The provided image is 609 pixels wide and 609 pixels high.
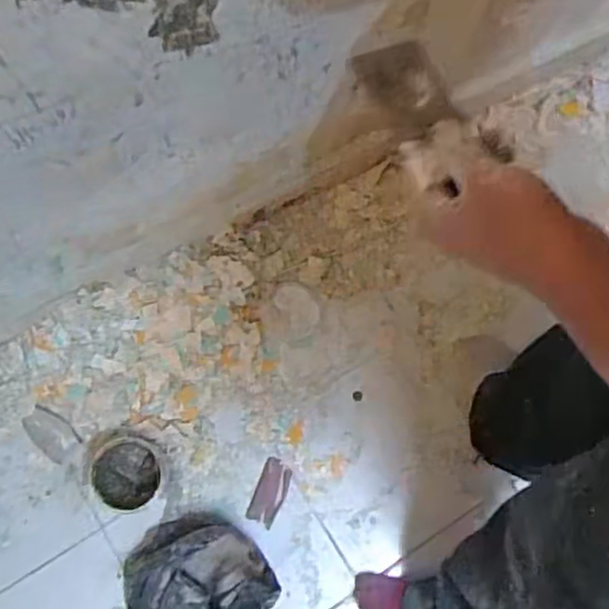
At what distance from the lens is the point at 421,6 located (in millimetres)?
878

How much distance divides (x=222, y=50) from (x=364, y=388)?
0.614 metres

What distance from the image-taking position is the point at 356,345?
1174 mm

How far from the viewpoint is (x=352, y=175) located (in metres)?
1.209

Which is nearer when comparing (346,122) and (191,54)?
(191,54)

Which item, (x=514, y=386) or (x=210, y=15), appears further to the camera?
(x=514, y=386)

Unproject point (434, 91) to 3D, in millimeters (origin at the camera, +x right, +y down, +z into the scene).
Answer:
(83, -136, 439)

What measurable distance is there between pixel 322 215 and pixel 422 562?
59.5cm

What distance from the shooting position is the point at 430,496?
110.3cm

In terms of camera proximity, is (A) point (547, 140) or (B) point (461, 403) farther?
(A) point (547, 140)

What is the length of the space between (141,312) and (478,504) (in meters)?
0.619

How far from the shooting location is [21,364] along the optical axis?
3.699 feet

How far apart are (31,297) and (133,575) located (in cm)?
44.5

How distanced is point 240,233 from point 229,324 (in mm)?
155

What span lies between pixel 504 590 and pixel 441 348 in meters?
0.432

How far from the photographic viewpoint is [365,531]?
109.2 cm

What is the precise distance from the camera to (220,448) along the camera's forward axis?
1115 mm

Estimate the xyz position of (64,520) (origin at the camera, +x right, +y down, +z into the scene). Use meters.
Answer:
(-0.381, 0.342, 1.085)

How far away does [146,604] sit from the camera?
39.32 inches

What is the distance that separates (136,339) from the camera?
1111mm

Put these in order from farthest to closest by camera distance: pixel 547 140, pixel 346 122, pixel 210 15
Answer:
pixel 547 140
pixel 346 122
pixel 210 15

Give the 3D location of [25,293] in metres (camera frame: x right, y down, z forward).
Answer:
(-0.421, -0.017, 1.033)

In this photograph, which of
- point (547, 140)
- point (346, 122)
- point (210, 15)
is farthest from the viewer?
point (547, 140)
